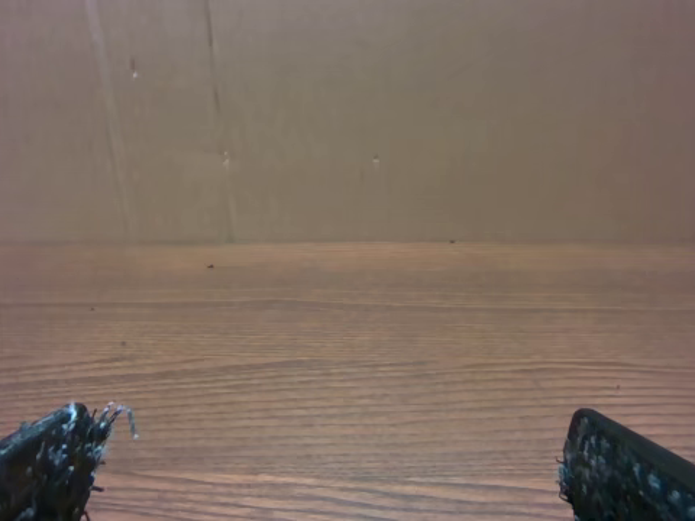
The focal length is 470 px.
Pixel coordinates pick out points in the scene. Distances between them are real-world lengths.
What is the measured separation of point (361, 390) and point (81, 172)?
0.489m

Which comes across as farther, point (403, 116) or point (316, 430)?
point (403, 116)

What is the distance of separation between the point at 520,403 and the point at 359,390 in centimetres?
12.3

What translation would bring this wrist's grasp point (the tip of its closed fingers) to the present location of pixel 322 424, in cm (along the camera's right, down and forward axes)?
(-1.7, 8.5, 24.7)

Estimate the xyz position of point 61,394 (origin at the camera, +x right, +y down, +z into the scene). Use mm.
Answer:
(-232, 109, 374)

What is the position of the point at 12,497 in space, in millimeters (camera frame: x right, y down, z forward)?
(-49, 35, 67)

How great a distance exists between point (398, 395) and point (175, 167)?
1.389 ft

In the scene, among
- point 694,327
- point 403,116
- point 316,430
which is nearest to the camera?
point 316,430

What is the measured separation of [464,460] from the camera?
0.311 metres

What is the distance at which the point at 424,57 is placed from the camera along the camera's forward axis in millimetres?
544

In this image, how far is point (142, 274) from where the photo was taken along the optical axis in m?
0.564

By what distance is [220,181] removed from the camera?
0.614 metres

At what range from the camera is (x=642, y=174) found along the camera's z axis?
0.590 metres

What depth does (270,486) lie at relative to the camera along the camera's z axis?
295mm

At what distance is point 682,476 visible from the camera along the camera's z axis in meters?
0.068

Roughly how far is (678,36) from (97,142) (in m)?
0.703

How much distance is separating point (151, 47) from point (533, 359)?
1.767 ft

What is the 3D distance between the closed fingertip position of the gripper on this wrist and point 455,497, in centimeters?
23.2

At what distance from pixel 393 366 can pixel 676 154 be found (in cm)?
46.2

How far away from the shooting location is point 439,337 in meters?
0.437

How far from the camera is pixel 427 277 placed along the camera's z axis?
0.543 metres

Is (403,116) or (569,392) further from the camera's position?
(403,116)

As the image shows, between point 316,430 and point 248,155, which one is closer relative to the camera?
point 316,430

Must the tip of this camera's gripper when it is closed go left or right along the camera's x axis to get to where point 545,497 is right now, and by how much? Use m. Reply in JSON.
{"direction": "right", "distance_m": 0.122}

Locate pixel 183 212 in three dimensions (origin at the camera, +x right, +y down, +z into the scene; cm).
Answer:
(-22.3, -6.6, 63.3)

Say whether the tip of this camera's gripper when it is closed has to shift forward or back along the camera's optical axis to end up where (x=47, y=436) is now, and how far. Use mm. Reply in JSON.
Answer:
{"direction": "back", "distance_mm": 20}

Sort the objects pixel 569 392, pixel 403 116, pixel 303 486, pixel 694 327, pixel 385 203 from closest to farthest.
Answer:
pixel 303 486
pixel 569 392
pixel 694 327
pixel 403 116
pixel 385 203
